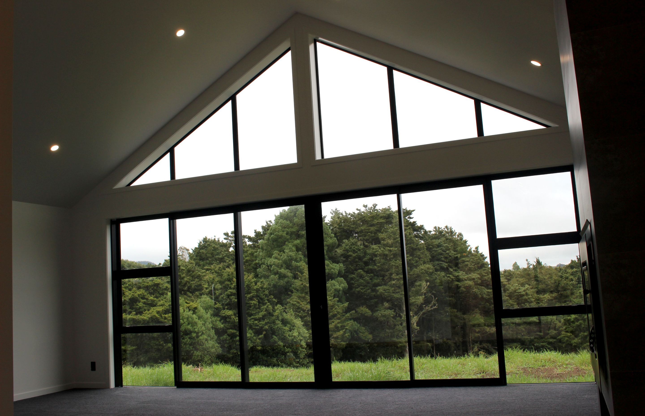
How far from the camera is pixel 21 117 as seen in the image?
17.8 ft

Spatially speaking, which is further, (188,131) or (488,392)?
(188,131)

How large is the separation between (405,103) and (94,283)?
5.05 metres

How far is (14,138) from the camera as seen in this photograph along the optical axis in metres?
5.59

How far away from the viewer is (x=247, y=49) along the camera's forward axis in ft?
21.9

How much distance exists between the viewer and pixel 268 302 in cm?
635

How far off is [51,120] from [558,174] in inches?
228

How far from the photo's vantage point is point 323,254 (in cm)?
620

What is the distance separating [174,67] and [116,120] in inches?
41.4

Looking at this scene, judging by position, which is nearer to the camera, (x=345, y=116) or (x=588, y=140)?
(x=588, y=140)

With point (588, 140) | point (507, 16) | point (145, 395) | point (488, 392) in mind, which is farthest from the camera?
point (145, 395)

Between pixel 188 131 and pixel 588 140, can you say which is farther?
pixel 188 131

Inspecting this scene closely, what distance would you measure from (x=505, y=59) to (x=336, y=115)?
2194 mm

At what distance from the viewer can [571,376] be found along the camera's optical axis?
5.33 meters

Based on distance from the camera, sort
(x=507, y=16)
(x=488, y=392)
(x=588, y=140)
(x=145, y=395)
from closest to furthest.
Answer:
(x=588, y=140) → (x=507, y=16) → (x=488, y=392) → (x=145, y=395)

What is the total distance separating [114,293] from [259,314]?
2323 mm

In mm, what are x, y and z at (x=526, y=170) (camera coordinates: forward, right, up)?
(5590, 2305, 419)

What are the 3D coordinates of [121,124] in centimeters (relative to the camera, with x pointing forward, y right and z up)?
(643, -262, 109)

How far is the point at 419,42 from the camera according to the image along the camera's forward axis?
5.64 meters

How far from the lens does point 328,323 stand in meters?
6.08

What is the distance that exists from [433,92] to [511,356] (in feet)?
10.5

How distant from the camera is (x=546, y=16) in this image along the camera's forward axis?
4.09m

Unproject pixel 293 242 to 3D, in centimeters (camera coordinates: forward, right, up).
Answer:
(634, -37, -45)
